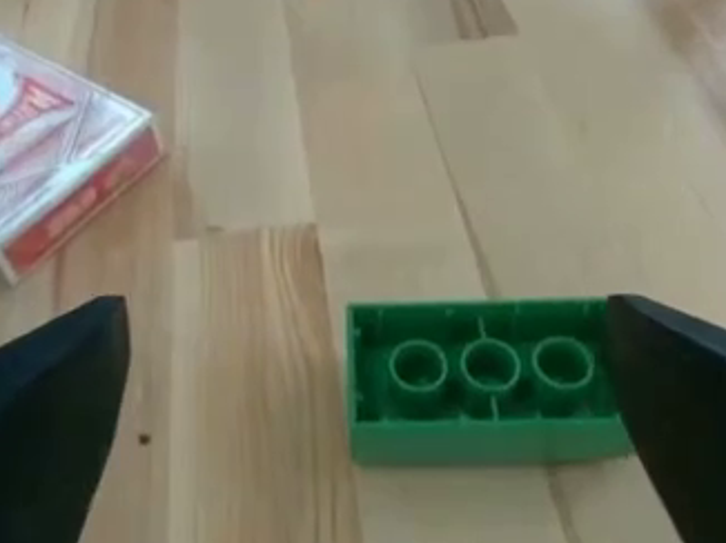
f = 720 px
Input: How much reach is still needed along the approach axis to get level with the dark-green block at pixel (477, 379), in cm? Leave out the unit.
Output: 4.7
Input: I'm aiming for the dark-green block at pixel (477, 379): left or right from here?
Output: right
